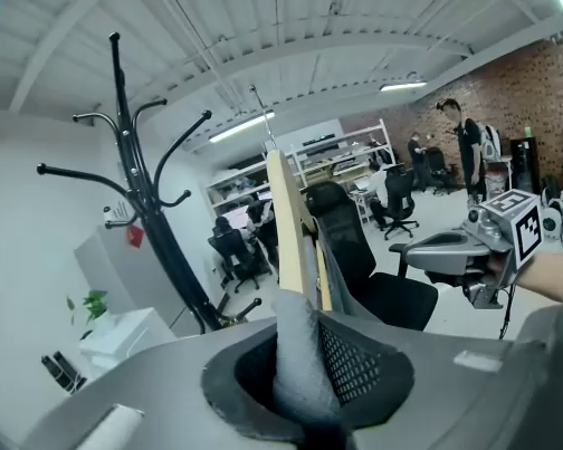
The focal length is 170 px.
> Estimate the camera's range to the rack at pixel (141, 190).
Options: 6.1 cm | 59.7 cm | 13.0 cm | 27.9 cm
27.9 cm
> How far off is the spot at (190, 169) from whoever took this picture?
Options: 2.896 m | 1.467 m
2.896 m
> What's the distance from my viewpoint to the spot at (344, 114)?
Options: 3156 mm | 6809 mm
3156 mm
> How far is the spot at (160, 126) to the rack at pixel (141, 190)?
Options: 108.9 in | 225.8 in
108.9 in
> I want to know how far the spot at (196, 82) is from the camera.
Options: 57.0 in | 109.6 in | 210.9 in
57.0 in
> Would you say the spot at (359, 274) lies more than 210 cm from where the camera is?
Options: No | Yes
No
